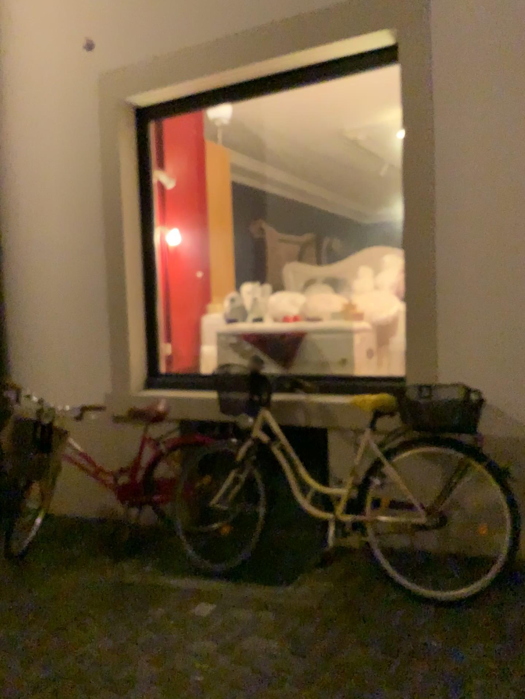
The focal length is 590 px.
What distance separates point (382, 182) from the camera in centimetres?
328

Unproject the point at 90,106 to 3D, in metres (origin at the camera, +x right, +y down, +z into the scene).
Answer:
(-1.16, -1.59, 3.99)

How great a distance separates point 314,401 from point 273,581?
3.14ft

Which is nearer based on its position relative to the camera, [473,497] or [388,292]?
[473,497]

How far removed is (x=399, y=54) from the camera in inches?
119

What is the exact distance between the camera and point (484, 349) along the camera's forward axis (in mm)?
2883

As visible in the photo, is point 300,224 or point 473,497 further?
point 300,224

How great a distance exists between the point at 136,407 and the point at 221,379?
825 mm

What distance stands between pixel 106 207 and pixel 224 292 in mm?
992

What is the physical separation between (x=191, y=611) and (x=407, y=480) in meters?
1.22

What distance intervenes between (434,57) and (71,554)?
3374 millimetres

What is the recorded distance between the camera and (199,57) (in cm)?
356

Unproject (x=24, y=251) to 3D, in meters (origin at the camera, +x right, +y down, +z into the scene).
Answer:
(-1.74, -0.67, 4.36)

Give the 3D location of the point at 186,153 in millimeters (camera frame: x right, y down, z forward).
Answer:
(-589, -1477, 4617)

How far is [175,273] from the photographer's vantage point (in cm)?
450

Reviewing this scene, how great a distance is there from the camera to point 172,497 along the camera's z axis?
141 inches

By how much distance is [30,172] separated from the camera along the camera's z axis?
428 cm

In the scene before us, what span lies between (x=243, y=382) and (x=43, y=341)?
1801mm

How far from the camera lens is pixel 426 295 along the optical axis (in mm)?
3000

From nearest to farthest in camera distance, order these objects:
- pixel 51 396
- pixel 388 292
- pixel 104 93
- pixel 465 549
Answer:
pixel 465 549
pixel 388 292
pixel 104 93
pixel 51 396

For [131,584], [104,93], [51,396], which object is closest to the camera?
[131,584]

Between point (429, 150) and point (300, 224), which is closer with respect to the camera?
point (429, 150)

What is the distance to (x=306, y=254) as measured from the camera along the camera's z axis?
3572mm
